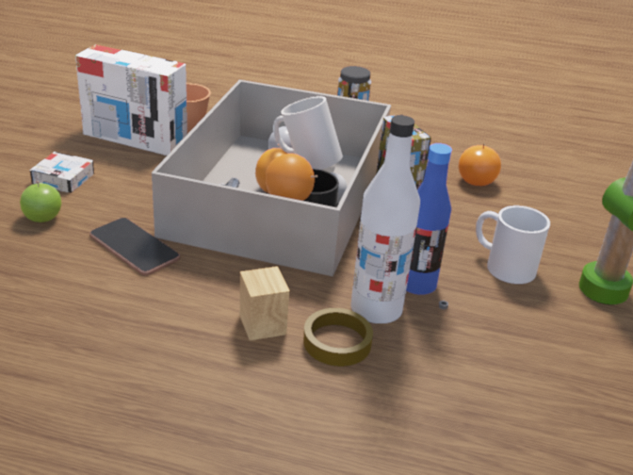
1. Which has the larger distance to the camera, the phone located at (135, 246) or the box located at (132, 98)?
the box
2. Let me know the depth of point (99, 43).
1.99m
3. Please verify whether the lens is less than 2m from the block located at (264, 303).
yes
4. is point (85, 108) nearer to camera compared to point (617, 203)
no
5. In this photo, does point (278, 315) lie less than 2m from the point the shot was taken from?
yes
6. Give the 3D distance separating the box located at (132, 98) and the phone located at (135, 246).
0.37m
7. Estimate the camera's range to point (359, 130).
1.53m
8. Could you work out the distance between point (359, 130) and the block located at (264, 303)?
0.57m
